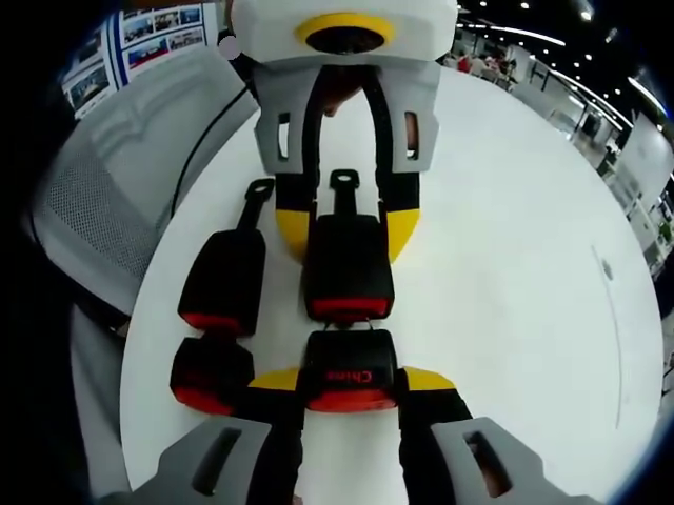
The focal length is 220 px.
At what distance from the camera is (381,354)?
10.9 cm

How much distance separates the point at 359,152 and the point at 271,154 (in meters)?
0.17

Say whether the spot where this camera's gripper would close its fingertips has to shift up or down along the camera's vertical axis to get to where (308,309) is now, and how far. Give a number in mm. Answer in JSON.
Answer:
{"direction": "up", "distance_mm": 32}

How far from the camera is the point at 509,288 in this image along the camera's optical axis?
0.16m

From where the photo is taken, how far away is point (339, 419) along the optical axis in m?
0.11

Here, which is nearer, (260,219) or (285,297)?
(285,297)

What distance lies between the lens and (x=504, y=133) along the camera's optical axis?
352 mm

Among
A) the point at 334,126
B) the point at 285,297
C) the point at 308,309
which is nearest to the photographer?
the point at 308,309

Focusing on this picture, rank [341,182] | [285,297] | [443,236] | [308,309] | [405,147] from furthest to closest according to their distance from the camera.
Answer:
[341,182] > [443,236] > [285,297] > [308,309] > [405,147]

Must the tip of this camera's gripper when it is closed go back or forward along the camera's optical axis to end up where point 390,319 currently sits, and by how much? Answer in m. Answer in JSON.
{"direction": "forward", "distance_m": 0.021}

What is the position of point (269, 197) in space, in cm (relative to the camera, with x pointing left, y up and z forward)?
(7.3, 6.2, 20.3)

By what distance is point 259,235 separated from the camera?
0.512ft

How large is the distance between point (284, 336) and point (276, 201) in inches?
3.43

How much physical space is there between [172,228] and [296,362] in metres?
0.20

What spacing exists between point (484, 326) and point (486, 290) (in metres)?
0.03

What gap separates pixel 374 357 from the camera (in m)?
0.11

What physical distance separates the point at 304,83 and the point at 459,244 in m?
0.17

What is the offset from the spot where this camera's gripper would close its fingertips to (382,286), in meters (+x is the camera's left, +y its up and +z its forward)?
(-0.018, 0.047, 0.001)

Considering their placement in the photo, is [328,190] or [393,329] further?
[328,190]

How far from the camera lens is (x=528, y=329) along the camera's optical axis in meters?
0.14

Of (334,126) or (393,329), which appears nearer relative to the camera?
(393,329)

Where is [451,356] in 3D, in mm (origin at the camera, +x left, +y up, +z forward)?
(-74, -66, 131)

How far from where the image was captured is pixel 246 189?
0.21 m

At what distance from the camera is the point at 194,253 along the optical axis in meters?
0.17

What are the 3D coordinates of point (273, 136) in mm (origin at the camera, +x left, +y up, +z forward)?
(38, 67, 102)

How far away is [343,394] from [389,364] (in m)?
0.03

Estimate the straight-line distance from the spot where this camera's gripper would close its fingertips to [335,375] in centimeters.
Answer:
2.7
